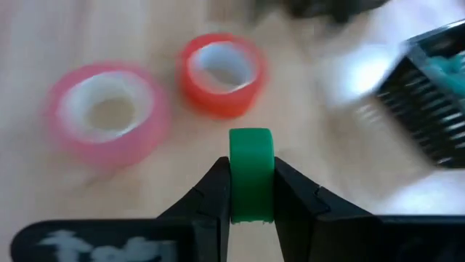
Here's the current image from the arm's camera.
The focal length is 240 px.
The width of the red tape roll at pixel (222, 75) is 6 cm.
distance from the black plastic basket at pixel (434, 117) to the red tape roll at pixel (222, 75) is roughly 17 cm
